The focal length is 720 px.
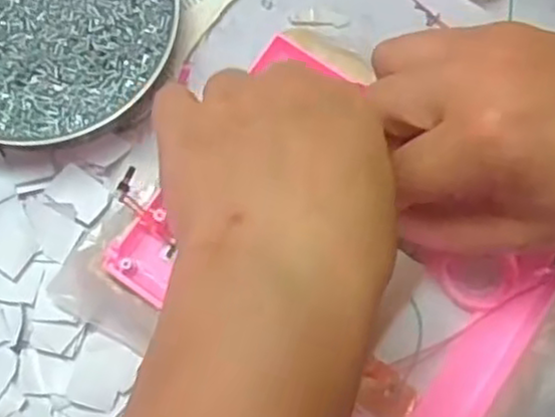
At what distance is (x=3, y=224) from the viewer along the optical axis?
1.120ft

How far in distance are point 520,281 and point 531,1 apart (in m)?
0.162

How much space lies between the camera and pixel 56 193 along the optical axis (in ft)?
1.135

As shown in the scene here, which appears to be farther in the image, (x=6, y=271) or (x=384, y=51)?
(x=6, y=271)

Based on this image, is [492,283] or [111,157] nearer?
[492,283]

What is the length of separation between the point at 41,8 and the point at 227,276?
22.4cm

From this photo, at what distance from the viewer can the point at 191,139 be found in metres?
0.248

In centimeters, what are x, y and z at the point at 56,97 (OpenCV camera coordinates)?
(-11.0, -5.5, 35.1)

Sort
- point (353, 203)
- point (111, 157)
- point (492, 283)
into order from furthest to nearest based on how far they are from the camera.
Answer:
point (111, 157) → point (492, 283) → point (353, 203)

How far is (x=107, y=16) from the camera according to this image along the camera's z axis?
35.3cm

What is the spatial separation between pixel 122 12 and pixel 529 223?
216 mm

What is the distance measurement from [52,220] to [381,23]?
0.195 metres

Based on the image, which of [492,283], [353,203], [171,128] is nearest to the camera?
[353,203]

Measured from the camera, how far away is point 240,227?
20.3 cm

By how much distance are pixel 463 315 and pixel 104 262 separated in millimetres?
154

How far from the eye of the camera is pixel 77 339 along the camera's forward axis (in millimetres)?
325

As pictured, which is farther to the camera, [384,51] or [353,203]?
[384,51]

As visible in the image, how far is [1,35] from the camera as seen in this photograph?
35.1 cm

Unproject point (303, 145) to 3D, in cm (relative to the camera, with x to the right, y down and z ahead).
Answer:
(0.8, -2.0, 22.6)

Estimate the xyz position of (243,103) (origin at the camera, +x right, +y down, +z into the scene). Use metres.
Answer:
(-0.012, -0.036, 0.244)

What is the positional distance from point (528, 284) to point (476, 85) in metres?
0.107

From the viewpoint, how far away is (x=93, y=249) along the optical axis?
0.318 m

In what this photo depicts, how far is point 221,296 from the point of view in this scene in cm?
19.1
